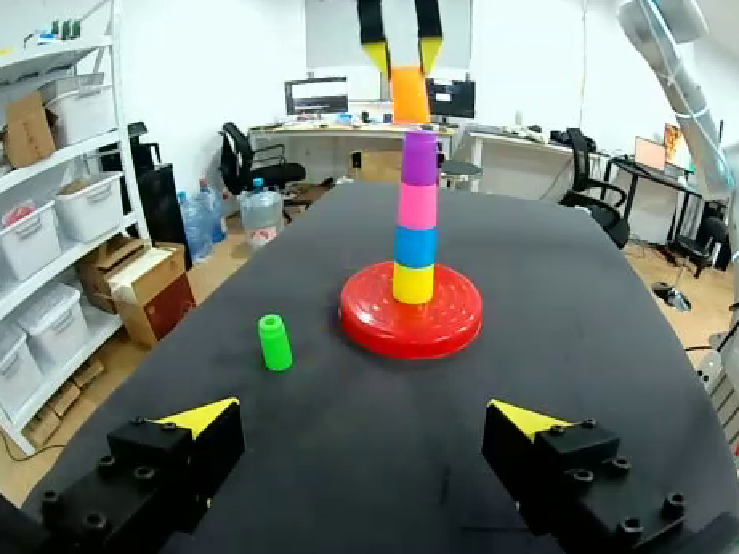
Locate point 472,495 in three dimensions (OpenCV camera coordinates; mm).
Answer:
(76, 163, 205)

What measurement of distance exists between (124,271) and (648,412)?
1.721 metres

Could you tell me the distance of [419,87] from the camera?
0.249 m

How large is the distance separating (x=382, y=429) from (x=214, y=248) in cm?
249.9

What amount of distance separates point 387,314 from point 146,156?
210.6 centimetres

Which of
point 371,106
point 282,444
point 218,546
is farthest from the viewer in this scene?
point 371,106

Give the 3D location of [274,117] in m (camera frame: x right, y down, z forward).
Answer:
(-0.992, -1.665, 3.157)

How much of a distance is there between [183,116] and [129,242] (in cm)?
132.8

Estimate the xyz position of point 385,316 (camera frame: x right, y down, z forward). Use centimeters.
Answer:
(1.7, 4.2, 36.4)

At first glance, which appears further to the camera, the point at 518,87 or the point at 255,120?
the point at 255,120

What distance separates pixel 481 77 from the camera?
8.707ft

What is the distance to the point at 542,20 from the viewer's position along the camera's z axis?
7.099 feet

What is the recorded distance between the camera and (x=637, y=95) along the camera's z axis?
6.922ft

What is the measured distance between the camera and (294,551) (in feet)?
0.556

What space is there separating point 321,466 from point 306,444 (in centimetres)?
2.6

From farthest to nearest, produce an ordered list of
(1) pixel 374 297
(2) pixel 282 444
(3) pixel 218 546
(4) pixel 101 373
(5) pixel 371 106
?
(5) pixel 371 106
(4) pixel 101 373
(1) pixel 374 297
(2) pixel 282 444
(3) pixel 218 546

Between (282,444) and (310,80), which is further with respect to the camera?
(310,80)

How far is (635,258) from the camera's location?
2270 mm

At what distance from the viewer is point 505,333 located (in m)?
0.369

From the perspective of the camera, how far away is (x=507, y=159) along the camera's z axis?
2.655m

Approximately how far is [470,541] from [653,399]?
25.4 centimetres

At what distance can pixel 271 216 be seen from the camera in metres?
2.252

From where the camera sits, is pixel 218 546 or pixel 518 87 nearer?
pixel 218 546
